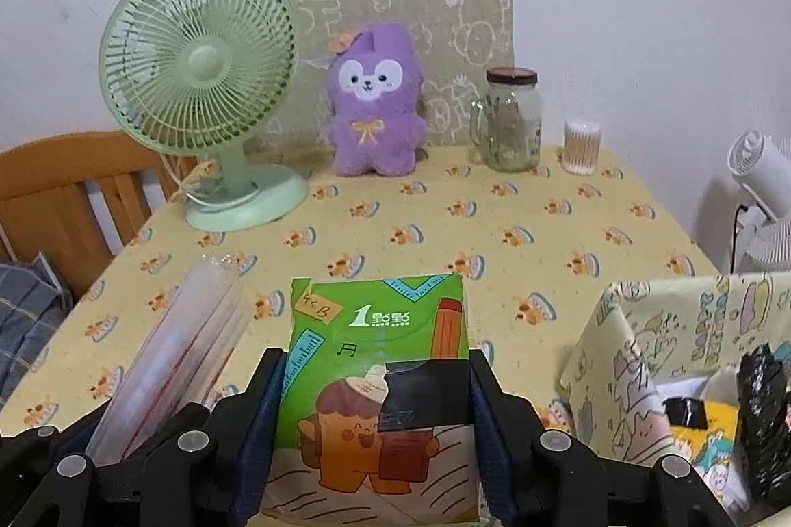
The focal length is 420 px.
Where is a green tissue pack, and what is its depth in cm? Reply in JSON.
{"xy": [376, 393], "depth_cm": 9.7}
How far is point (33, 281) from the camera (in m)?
0.741
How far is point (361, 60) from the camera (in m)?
0.547
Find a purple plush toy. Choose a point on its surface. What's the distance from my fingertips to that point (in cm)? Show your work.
Where the fingertips would meet: at (376, 370), depth ≈ 12.9 cm
Purple plush toy: at (373, 103), depth ≈ 54.1 cm
Forward = object depth − fingertip depth = 54.1 − 12.9 = 41.2 cm
Right of the fingertips ≈ 0.0 cm
Down from the fingertips ≈ -23.8 cm
Total distance = √(forward² + right² + down²) = √(41.2² + 0.0² + (-23.8)²) = 47.6 cm
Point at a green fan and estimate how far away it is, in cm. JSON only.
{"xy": [202, 85], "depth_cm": 36.3}
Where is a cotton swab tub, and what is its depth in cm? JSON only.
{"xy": [581, 146], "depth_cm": 52.9}
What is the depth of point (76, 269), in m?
0.838
